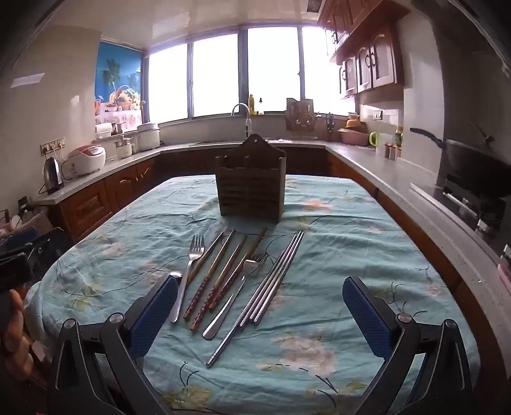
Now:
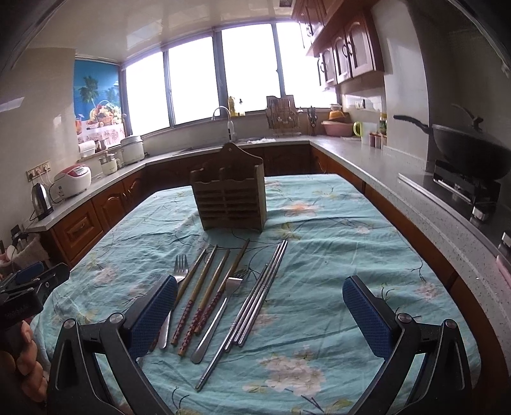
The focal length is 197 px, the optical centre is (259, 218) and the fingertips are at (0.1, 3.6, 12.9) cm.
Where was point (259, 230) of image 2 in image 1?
[276, 220]
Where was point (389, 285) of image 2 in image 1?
[398, 280]
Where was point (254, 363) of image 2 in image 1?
[268, 342]
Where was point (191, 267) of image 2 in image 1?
[207, 248]
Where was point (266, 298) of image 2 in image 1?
[283, 282]
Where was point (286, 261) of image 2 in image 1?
[301, 250]
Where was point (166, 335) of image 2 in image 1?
[179, 309]
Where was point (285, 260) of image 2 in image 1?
[301, 249]
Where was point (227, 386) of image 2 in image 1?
[240, 363]
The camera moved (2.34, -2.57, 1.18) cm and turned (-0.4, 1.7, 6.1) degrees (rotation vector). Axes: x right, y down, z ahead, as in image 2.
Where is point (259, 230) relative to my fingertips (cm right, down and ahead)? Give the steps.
In image 1: (276, 220)
Lens distortion: small
With the camera's turn undone = (276, 220) rotated by (0.4, -1.7, -6.1) degrees = (270, 217)
Shift in y = 217 - 230 = -13 px
Pixels from centre = 217 - 218 = -1 px
Depth = (focal length · move down - pixels from centre · move ahead) / shift = (197 · (-2.57) - (-1) · 1.18) / (-13) = (-506.29 - (-1.18)) / (-13) = -505.11 / (-13) = 38.9 cm
Right of the camera = (x - centre x) · depth / focal length = (259 - 259) · 38.9 / 197 = 0.0 cm
Down from the camera = (y - centre y) · depth / focal length = (230 - 218) · 38.9 / 197 = 2.4 cm
Offset = (right, down, depth) - fingertips = (0.0, 2.4, 38.9) - (0.1, 3.6, 12.9) = (-0.1, -1.2, 26.0) cm
Is that point where the fingertips would close? no
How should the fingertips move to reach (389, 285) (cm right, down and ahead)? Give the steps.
In image 1: (398, 280)
Lens distortion: too large to triangulate
Depth by eye ≈ 22.2 cm
Right of the camera ≈ 18.4 cm
Down from the camera ≈ 9.4 cm
Offset = (right, down, depth) - fingertips = (18.4, 9.4, 22.2) - (0.1, 3.6, 12.9) = (18.3, 5.8, 9.3) cm
Is that point where the fingertips would close? no
